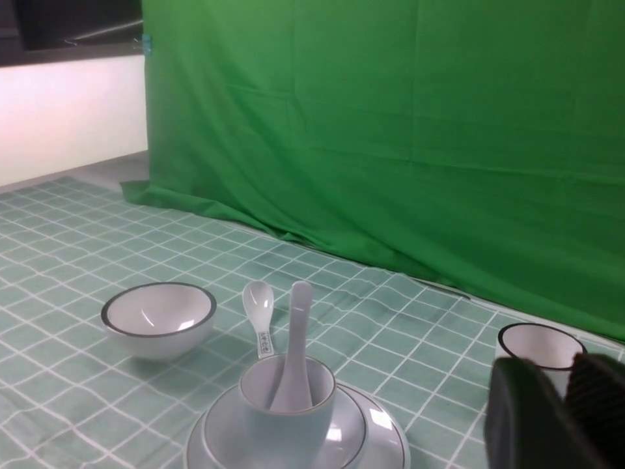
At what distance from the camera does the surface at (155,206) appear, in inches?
40.4
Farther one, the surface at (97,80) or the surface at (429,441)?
surface at (97,80)
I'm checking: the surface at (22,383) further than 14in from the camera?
yep
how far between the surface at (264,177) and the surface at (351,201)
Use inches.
6.4
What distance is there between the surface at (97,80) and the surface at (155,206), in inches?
51.8
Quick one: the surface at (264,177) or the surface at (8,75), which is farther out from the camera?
surface at (8,75)
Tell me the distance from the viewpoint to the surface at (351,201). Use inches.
33.3
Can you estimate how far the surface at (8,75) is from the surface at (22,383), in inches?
62.4
